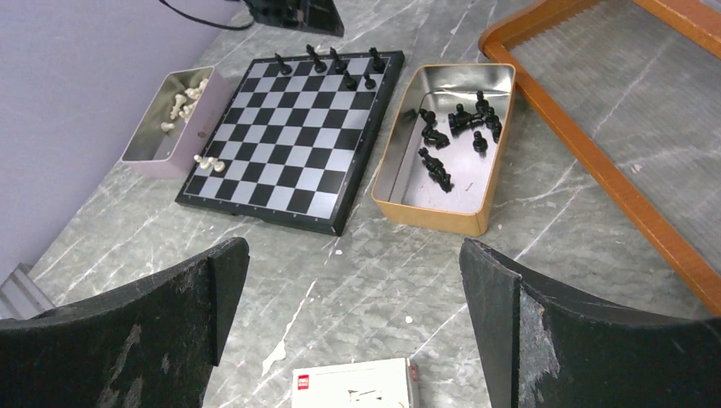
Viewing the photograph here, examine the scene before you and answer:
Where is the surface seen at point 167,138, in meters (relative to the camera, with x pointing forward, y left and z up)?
(0.644, 0.350, 0.111)

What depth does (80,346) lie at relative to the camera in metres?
0.063

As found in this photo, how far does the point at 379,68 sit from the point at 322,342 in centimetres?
36.8

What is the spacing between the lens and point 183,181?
581 millimetres

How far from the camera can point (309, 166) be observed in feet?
1.579

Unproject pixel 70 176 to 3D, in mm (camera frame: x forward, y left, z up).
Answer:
(642, 521, 45)

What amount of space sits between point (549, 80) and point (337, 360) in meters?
0.397

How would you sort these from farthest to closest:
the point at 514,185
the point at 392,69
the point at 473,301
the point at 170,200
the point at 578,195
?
the point at 170,200
the point at 392,69
the point at 514,185
the point at 578,195
the point at 473,301

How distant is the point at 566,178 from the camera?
375 mm

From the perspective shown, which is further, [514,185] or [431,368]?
[514,185]

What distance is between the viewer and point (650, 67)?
39.8 centimetres

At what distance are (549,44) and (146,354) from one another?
522 mm

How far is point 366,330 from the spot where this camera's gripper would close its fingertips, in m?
0.251

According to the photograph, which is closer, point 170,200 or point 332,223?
point 332,223

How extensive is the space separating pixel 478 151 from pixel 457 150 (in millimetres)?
24

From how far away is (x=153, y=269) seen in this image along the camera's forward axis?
0.516 metres

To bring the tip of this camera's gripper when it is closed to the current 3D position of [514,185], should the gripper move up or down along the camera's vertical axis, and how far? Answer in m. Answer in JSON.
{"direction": "up", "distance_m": 0.036}

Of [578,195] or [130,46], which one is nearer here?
[578,195]

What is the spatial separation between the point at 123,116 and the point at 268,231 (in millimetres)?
433

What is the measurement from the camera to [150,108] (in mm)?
638

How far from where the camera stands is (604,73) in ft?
1.360

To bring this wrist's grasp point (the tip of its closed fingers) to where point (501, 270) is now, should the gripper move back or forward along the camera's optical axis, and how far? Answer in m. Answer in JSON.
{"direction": "back", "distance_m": 0.045}

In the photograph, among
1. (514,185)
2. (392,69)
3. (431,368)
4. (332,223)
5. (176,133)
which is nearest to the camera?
(431,368)

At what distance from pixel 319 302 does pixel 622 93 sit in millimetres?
400

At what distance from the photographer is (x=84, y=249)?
590 millimetres

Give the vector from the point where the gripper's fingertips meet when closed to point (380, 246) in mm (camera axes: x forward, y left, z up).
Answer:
(262, -21, -30)

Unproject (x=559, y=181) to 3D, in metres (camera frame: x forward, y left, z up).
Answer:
(0.375, -0.197, 0.021)
